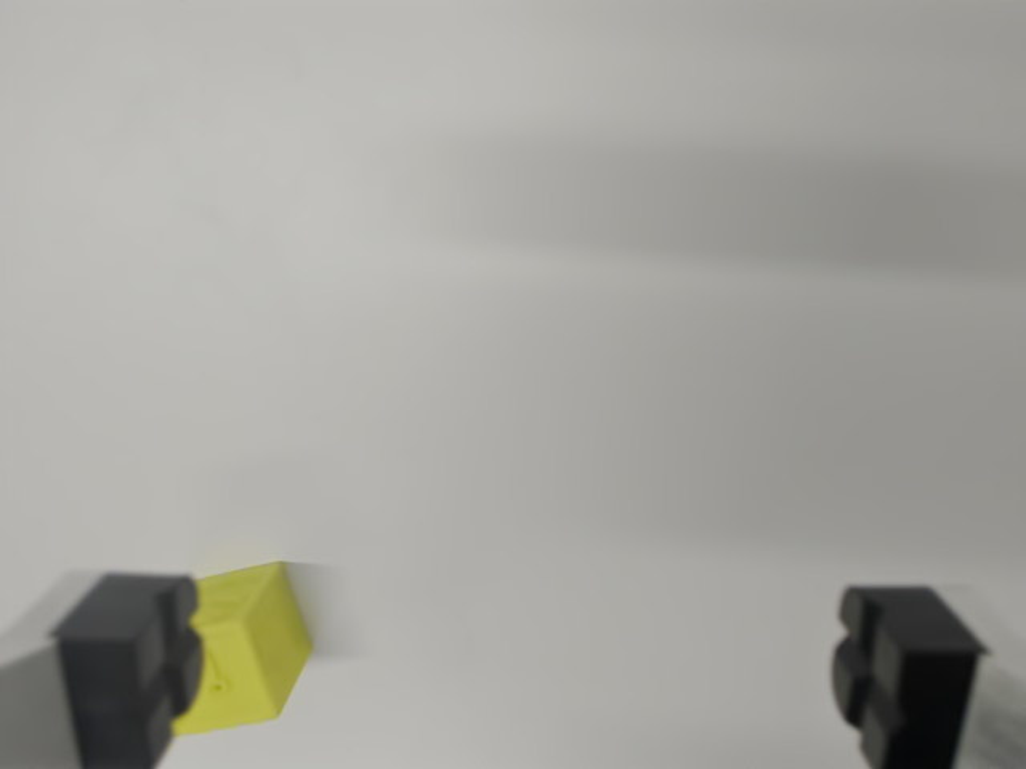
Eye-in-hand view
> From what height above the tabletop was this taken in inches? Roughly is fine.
15
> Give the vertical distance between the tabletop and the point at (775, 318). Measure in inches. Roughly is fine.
0
